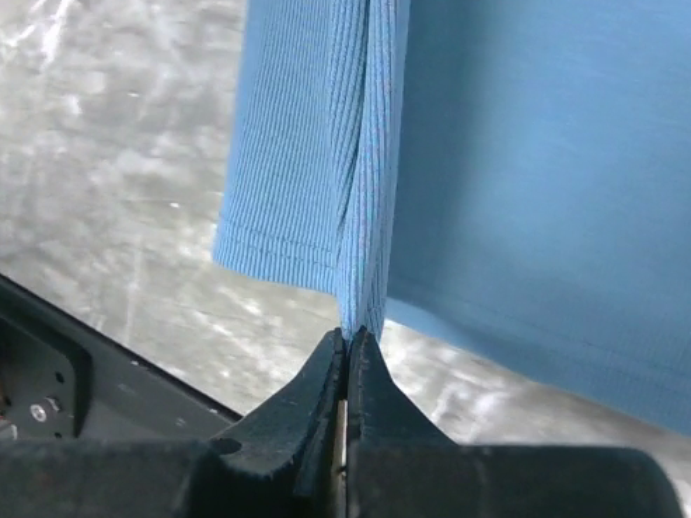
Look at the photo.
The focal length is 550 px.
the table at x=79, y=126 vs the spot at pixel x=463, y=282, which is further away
the table at x=79, y=126
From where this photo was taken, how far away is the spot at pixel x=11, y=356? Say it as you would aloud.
twenty-nine centimetres
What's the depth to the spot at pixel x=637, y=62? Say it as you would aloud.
thirteen centimetres
